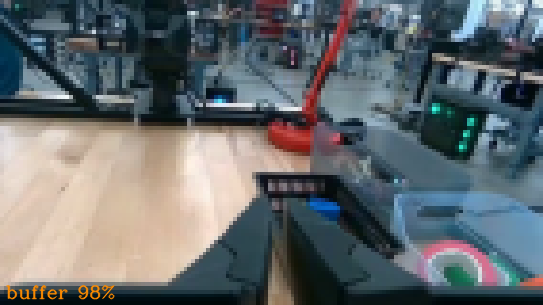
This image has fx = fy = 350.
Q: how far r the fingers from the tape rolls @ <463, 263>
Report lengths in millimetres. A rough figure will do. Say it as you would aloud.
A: two hundred eighty-nine millimetres
